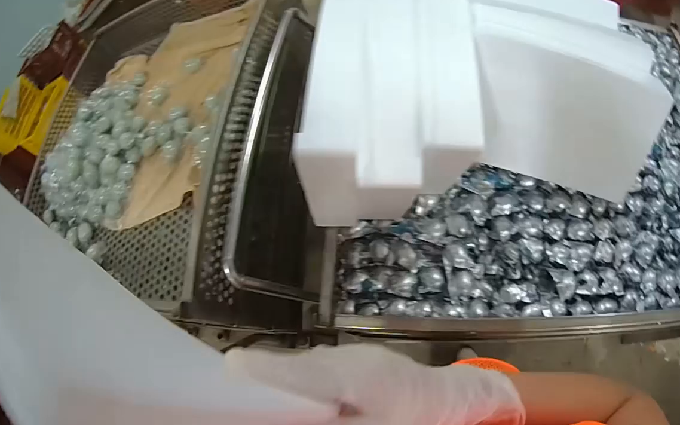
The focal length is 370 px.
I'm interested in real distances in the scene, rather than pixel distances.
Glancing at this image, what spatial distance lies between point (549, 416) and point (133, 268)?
33.28 inches

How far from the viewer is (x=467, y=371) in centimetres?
25.5

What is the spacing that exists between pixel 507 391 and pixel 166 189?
800 millimetres

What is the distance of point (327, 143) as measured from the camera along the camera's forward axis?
0.432 m

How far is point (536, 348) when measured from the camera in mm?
1160

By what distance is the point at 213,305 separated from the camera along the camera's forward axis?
0.583 meters

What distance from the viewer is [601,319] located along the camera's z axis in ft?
1.628

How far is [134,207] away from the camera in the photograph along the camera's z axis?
828 mm

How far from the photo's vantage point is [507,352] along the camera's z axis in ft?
4.063

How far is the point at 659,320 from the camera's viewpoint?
47.7 cm

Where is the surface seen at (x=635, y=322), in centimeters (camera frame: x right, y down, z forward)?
(53.1, 19.8, 48.5)

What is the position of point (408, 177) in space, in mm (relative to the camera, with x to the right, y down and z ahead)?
(87, -45, 460)

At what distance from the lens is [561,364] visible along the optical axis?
1.132 meters

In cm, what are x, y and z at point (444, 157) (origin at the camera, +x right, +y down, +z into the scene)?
(13.8, -7.4, 47.3)
